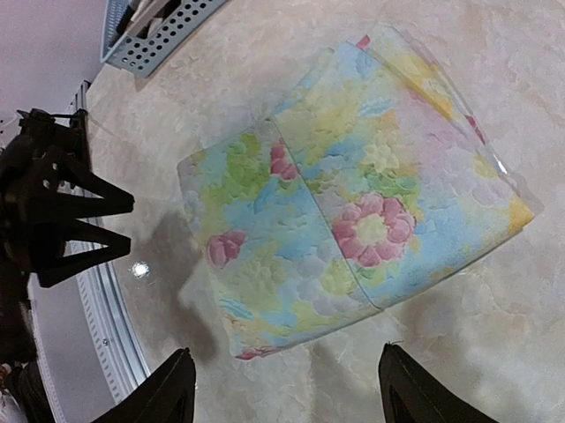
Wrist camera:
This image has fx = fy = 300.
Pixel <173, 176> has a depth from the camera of 12.8 inches.
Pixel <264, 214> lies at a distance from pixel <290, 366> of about 4.9 inches.
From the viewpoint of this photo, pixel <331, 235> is 7.2 inches away.
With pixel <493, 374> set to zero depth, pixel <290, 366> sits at 2.9 inches.
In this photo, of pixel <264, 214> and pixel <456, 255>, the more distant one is pixel <264, 214>.
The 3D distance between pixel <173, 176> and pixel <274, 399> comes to 10.0 inches.
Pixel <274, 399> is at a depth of 8.7 inches.
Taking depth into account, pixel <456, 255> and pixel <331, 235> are 3.0 inches apart.
